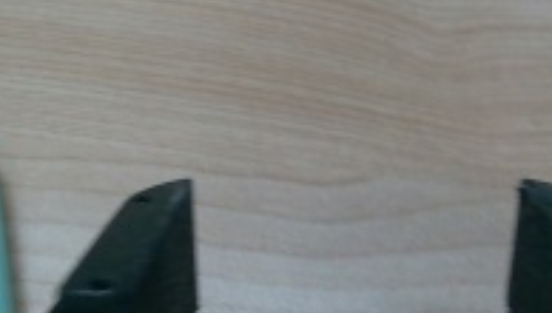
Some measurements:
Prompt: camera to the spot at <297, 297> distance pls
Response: About 13.8 cm.

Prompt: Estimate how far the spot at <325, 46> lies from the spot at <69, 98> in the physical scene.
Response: About 7.0 cm.

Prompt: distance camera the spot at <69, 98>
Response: About 16.6 cm.

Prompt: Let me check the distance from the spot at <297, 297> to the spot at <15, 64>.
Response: About 10.0 cm.

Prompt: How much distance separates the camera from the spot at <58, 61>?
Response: About 17.2 cm.

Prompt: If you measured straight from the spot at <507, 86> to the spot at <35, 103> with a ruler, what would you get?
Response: About 12.5 cm.

